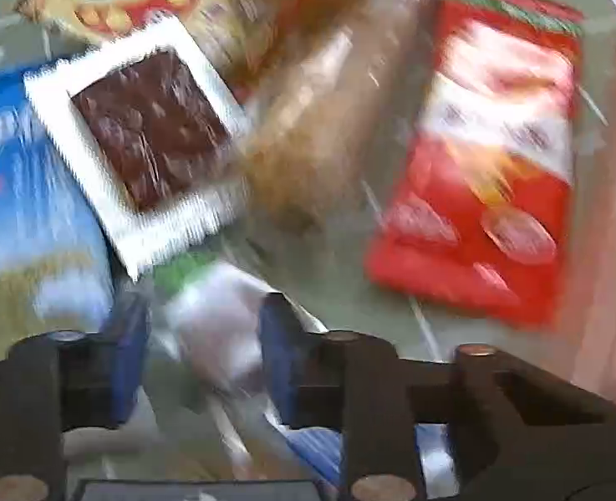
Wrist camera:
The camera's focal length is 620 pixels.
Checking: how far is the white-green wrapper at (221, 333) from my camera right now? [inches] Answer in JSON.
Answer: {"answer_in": 6.7}
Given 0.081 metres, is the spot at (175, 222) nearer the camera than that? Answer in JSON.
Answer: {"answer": false}
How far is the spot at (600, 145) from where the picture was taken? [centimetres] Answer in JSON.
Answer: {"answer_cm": 21.5}
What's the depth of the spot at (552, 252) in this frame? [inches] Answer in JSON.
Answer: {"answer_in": 7.6}
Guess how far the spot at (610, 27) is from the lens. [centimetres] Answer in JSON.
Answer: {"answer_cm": 24.2}
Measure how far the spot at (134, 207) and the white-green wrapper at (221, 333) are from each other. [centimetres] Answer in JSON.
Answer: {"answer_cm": 5.1}
